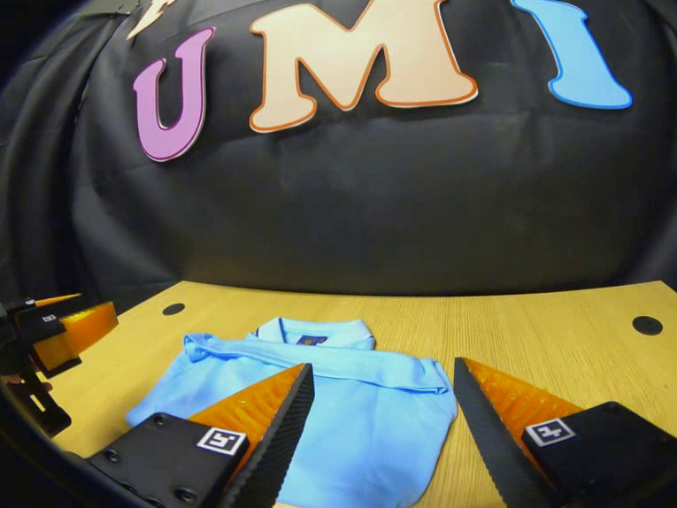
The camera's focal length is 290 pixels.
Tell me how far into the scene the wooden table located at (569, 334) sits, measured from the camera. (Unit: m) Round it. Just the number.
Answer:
0.27
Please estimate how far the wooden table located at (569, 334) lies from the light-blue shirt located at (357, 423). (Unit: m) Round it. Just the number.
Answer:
0.30
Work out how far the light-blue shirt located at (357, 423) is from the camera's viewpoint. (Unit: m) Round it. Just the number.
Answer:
0.23
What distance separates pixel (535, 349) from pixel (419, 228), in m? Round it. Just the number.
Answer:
0.26
